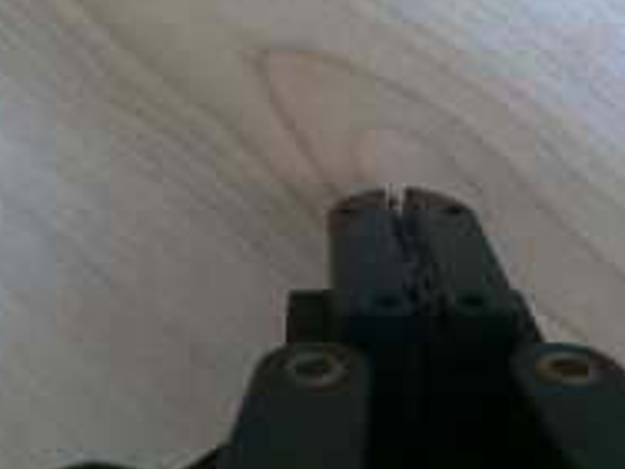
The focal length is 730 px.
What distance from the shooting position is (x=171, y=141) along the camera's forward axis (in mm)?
118

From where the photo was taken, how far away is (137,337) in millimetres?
126

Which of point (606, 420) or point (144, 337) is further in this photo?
point (144, 337)

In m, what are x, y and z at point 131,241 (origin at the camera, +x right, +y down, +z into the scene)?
(-0.030, 0.001, 0.122)

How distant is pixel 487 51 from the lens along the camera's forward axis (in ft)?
0.369

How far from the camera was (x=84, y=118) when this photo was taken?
0.118m

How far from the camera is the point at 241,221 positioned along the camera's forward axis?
0.121 metres

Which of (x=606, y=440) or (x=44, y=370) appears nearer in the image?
(x=606, y=440)

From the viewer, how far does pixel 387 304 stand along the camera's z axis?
8.0cm

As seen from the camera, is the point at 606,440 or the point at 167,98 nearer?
the point at 606,440

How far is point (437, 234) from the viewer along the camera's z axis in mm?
88

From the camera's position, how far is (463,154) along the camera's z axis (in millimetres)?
116

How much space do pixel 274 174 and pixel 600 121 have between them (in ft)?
0.175

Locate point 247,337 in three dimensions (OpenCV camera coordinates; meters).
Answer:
(-0.011, 0.018, 0.125)

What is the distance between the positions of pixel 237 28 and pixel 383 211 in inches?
1.47

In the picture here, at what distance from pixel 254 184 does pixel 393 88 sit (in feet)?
0.090

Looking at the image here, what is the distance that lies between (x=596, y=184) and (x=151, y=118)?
0.073 metres

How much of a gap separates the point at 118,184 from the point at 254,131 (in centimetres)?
2.4

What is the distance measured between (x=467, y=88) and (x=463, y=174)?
1.4 cm

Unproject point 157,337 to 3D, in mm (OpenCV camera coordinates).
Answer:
(-26, 18, 126)

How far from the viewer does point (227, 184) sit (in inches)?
4.70
